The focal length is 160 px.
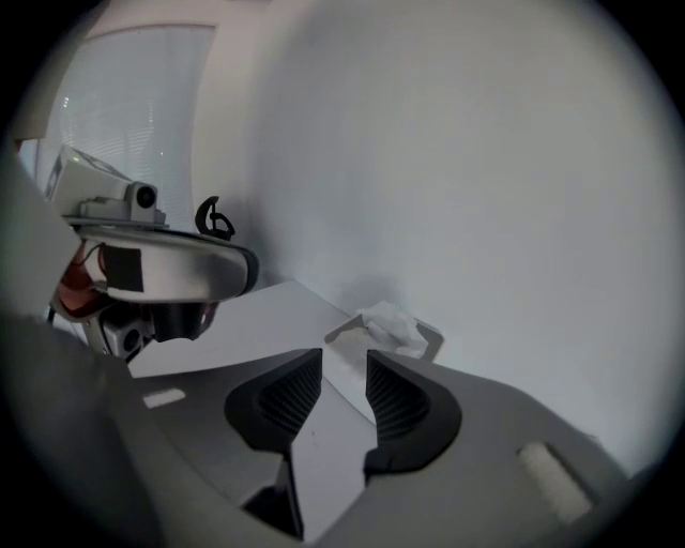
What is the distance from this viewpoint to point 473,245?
159mm

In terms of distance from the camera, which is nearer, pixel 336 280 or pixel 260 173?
pixel 336 280

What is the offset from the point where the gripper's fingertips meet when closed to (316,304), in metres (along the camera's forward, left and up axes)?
(0.295, 0.062, -0.033)

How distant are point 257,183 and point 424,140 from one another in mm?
687

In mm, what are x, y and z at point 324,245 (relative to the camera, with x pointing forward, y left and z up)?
(368, 43, 57)

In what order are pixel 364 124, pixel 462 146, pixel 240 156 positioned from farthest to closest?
1. pixel 240 156
2. pixel 364 124
3. pixel 462 146

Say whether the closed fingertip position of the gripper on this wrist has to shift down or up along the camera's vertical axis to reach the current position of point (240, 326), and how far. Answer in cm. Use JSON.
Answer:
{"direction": "down", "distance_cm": 7.0}

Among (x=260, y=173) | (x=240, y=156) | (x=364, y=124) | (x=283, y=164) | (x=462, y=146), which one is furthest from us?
(x=240, y=156)

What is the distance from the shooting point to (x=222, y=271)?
0.216 feet

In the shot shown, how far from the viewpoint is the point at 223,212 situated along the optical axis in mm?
799

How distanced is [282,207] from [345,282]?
1.090 ft

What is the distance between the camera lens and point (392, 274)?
0.257 m

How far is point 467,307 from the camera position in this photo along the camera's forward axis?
180mm

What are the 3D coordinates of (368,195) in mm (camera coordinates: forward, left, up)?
(249, -41, 123)

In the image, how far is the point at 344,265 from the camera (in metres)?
0.337

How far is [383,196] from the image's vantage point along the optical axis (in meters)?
0.230

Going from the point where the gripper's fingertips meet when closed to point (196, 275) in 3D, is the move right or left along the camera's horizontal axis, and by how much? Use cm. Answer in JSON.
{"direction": "left", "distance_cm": 5.9}

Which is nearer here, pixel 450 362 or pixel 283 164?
pixel 450 362

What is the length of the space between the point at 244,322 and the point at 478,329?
1.408ft

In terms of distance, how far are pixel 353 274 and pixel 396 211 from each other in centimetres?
14.9

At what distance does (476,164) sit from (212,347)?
49.9cm

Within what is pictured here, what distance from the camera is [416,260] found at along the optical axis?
219 millimetres

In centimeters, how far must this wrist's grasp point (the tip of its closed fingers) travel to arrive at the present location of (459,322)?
18.9

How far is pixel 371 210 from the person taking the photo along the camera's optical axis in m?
0.253

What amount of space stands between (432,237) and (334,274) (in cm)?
22.8

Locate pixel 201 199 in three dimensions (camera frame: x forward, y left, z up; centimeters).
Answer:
(71.2, 82.1, 41.1)
